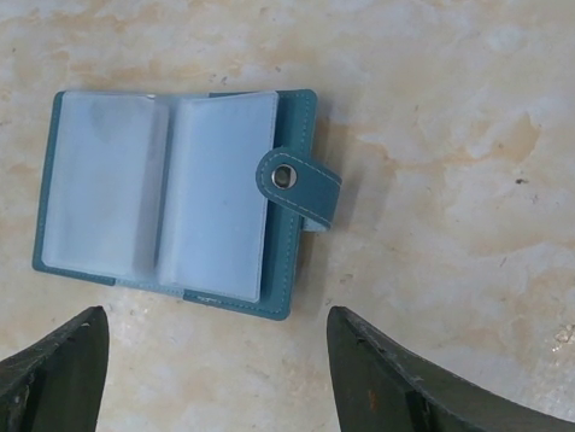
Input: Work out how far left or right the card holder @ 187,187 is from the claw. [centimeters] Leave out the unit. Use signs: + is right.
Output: -1.7
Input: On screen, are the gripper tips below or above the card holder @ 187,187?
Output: below
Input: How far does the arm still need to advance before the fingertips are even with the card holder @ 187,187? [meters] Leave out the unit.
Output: 0.106
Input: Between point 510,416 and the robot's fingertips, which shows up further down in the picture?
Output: point 510,416
